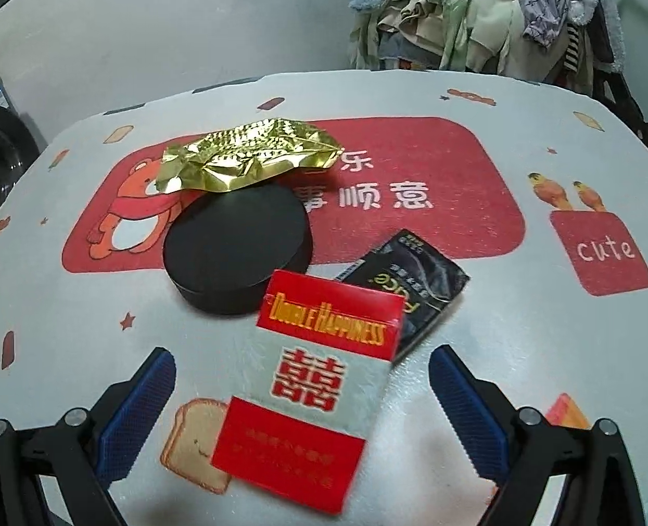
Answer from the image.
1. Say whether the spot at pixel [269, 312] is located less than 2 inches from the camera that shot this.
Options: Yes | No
No
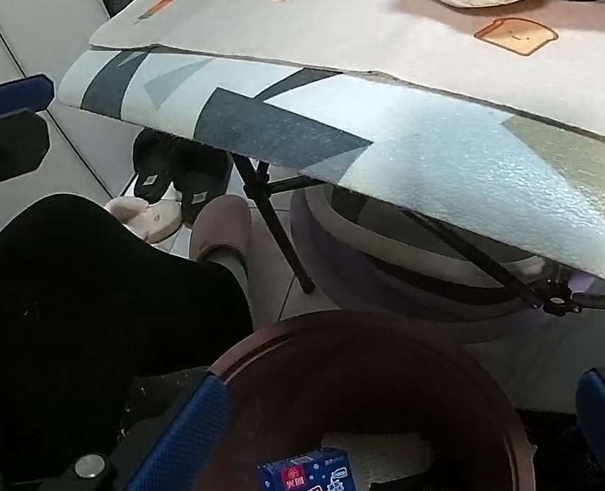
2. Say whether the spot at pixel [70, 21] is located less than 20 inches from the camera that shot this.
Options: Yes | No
No
